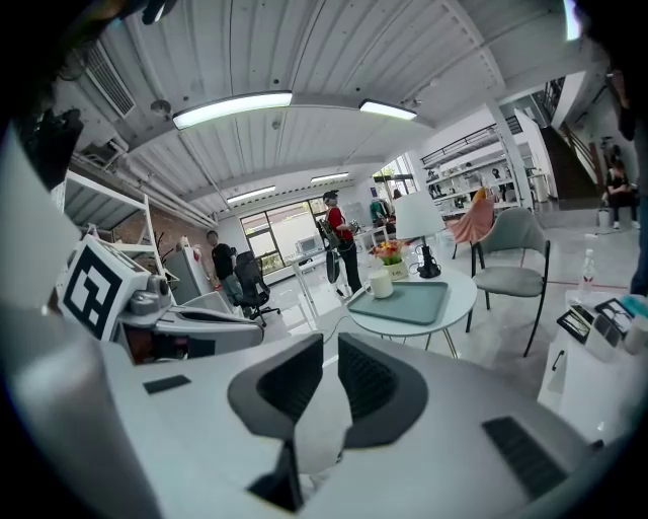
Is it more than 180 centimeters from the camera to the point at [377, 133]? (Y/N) Y
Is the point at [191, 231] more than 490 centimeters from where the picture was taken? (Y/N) N
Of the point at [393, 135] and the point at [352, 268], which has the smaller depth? the point at [352, 268]
